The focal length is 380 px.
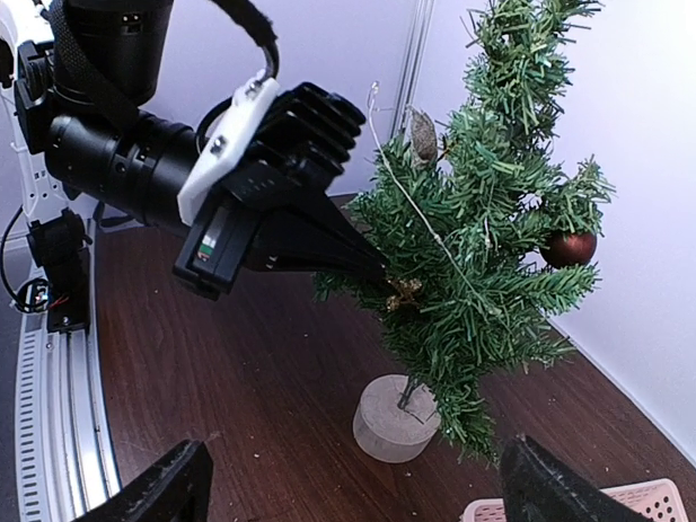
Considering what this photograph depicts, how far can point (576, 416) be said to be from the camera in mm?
464

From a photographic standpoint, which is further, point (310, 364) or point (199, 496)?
point (310, 364)

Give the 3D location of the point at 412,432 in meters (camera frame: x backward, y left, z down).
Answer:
(-0.374, -0.068, 0.181)

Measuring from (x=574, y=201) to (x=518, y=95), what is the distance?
0.260 ft

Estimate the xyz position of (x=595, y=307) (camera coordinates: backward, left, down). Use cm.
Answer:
(-57.9, -43.8, 8.2)

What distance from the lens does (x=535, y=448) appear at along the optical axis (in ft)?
0.266

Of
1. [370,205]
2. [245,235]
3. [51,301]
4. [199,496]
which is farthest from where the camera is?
[51,301]

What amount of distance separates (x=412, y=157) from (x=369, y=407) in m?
0.273

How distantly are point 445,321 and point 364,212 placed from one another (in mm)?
110

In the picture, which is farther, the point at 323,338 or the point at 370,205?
the point at 323,338

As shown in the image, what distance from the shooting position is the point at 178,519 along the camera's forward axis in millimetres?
76

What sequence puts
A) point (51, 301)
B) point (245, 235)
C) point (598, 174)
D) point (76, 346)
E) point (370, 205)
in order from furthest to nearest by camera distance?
point (51, 301)
point (76, 346)
point (370, 205)
point (598, 174)
point (245, 235)

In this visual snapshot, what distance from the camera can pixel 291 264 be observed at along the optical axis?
0.191m

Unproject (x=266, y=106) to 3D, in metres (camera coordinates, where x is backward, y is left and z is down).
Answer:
(-0.118, 0.027, -0.051)

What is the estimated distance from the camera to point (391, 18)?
0.745m

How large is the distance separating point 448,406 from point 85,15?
0.279 m

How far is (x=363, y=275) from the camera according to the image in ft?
0.677

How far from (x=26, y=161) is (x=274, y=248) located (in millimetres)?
418

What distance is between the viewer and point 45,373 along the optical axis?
14.82 inches

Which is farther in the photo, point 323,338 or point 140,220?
point 323,338

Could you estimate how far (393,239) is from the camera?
25.7 centimetres

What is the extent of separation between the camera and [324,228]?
0.189 meters

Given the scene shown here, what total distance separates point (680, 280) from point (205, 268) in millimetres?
639
